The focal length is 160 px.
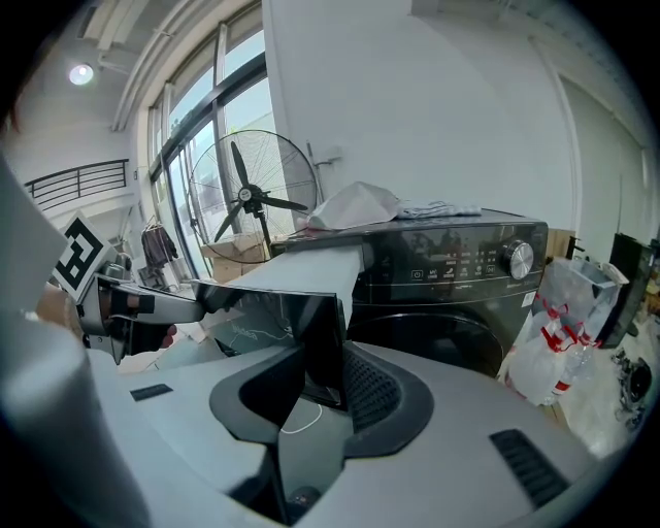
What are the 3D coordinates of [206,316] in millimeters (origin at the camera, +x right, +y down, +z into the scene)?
(-139, 58, 151)

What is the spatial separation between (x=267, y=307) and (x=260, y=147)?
3.333 ft

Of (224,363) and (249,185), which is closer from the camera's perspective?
(224,363)

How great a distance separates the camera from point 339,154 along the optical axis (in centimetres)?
81.9

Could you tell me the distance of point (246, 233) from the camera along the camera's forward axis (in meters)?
1.260

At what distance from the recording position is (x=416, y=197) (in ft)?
2.595

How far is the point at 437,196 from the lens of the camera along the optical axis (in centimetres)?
74.8

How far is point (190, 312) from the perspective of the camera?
14.0cm

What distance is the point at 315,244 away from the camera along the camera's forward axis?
29.1 centimetres

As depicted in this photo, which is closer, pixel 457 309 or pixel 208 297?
pixel 208 297

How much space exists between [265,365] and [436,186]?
3.489ft

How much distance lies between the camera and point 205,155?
55.21 inches

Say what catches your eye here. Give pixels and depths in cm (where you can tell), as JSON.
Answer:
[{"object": "panel", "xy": [268, 320], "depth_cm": 11.5}, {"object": "drawer", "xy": [299, 271]}]

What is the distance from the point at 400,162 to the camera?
0.743 metres

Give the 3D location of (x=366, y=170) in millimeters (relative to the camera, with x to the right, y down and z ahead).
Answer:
(233, -560, 817)

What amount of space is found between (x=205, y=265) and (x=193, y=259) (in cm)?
47.1

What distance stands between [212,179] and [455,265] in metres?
2.292

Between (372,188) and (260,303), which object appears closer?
(260,303)
